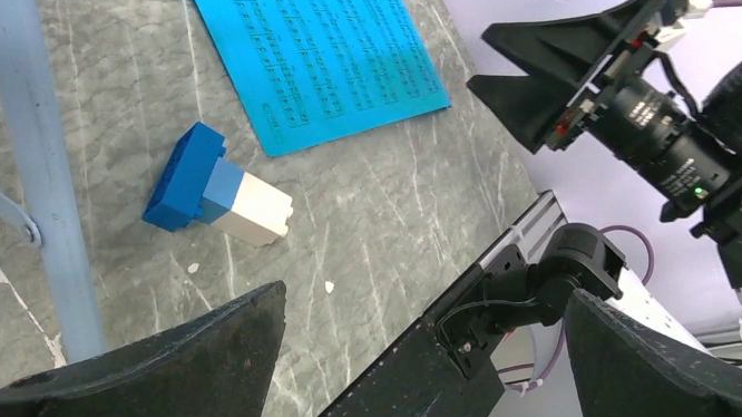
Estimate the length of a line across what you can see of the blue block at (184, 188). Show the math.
Physical size: about 7.0 cm
Edges: (165, 229), (212, 129)
Size in pixels = sqrt((212 - 165)^2 + (229 - 129)^2) = 110 px
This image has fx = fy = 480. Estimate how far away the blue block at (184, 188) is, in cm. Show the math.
Distance from the camera = focal length * physical size / size in pixels = 480 * 7.0 / 110 = 30.5 cm
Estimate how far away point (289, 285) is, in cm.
35.9
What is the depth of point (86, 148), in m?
0.28
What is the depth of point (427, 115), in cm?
56.6
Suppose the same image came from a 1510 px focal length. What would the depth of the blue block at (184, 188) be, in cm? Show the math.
Distance from the camera = focal length * physical size / size in pixels = 1510 * 7.0 / 110 = 96.1 cm
